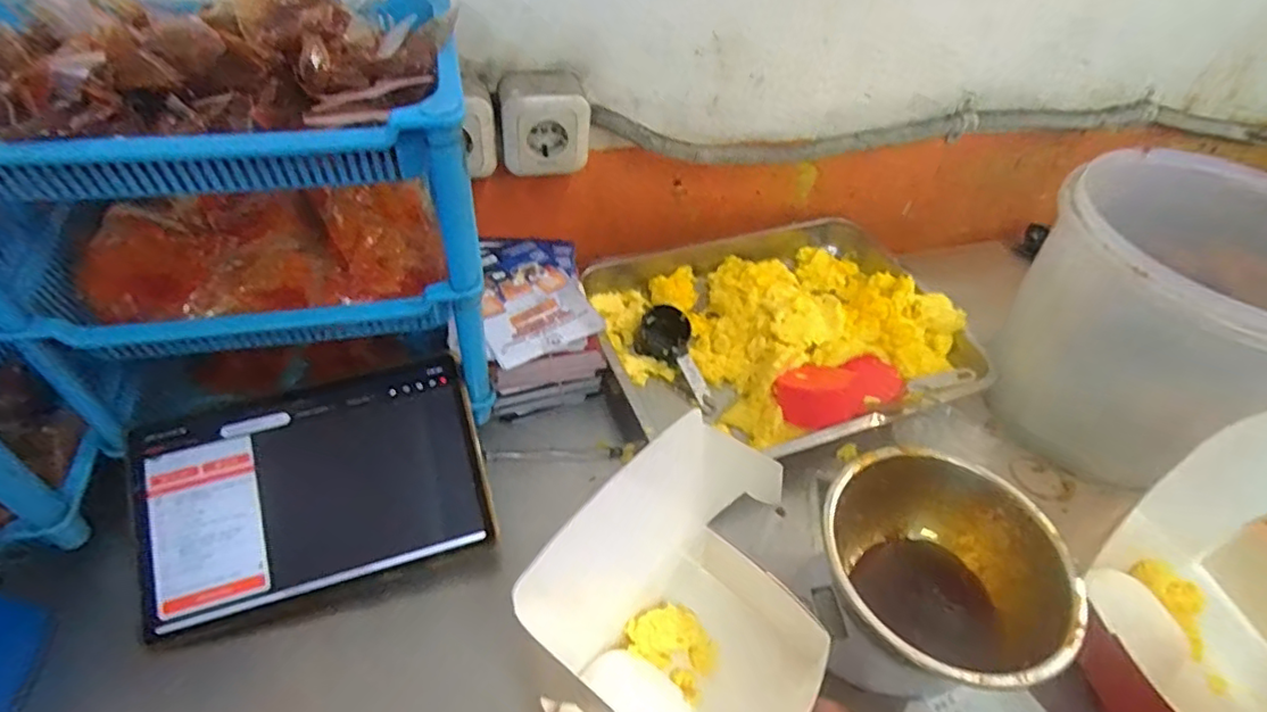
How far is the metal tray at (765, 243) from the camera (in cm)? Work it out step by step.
Endpoints: (623, 399), (973, 333)
Real size: about 39.0 cm
Size in pixels = sqrt((973 - 623)^2 + (399 - 333)^2) = 356 px
Focal length: about 640 px
Depth = focal length * real size / size in pixels = 640 * 39.0 / 356 = 70.1 cm
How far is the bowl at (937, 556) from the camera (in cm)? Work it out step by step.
Endpoints: (827, 589), (1085, 589)
Real size: about 19.4 cm
Size in pixels = 1085 - 827 = 258 px
Depth = focal length * real size / size in pixels = 640 * 19.4 / 258 = 48.1 cm
